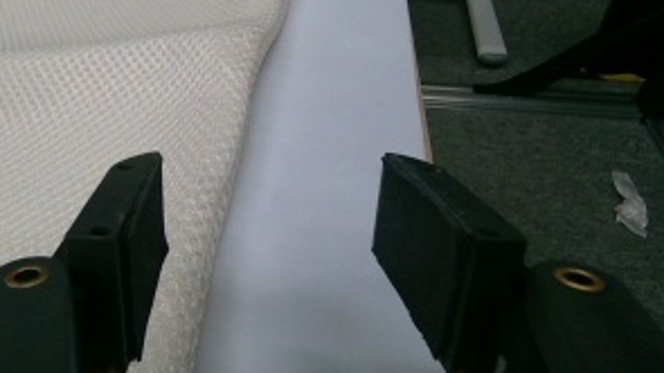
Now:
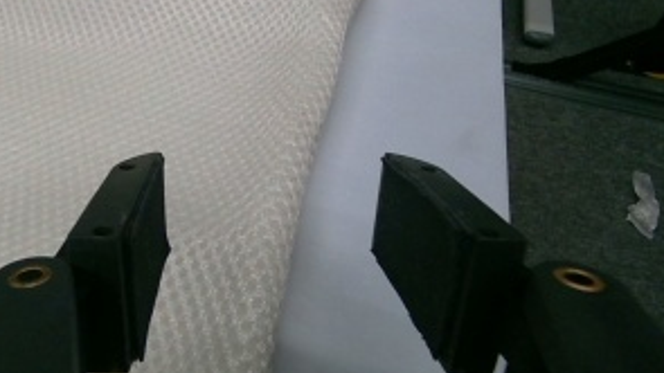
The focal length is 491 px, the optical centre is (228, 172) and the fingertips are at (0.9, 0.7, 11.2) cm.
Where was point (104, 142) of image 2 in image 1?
[7, 230]
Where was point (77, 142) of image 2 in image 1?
out of view
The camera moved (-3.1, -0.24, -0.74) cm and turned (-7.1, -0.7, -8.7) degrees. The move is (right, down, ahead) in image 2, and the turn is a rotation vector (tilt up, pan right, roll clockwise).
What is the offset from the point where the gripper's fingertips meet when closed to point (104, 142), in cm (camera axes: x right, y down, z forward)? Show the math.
Same point in image 1: (7, 230)
Lens distortion: small
Corrected for the turn = (7, 230) rotated by (7.1, 0.7, 8.7) degrees = (13, 136)
Shift in x = 13 - 104 = -91 px
Pixels from centre = 13 - 228 = -215 px
Depth = (focal length · move right - pixels from centre · move ahead) / shift = (491 · (-3.1) - (-215) · (-0.74)) / (-91) = (-1522.1 - 159.1) / (-91) = -1681.2 / (-91) = 18.5 cm
Right of the camera = (x - centre x) · depth / focal length = (104 - 228) · 18.5 / 491 = -4.7 cm
Down from the camera = (y - centre y) · depth / focal length = (142 - 172) · 18.5 / 491 = -1.1 cm
From the fingertips = (right, down, depth) - fingertips = (-4.7, -1.1, 18.5) - (0.9, 0.7, 11.2) = (-5.6, -1.8, 7.3) cm
Between the fingers? no
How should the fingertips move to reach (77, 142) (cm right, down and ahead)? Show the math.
Same point in image 1: out of view, so can't triangulate
Estimated depth ≈ 18.2 cm
Right of the camera = (x - centre x) · depth / focal length = (77 - 228) · 18.2 / 491 = -5.6 cm
Down from the camera = (y - centre y) · depth / focal length = (142 - 172) · 18.2 / 491 = -1.1 cm
From the fingertips = (right, down, depth) - fingertips = (-5.6, -1.1, 18.2) - (0.9, 0.7, 11.2) = (-6.5, -1.8, 7.0) cm
Between the fingers? no
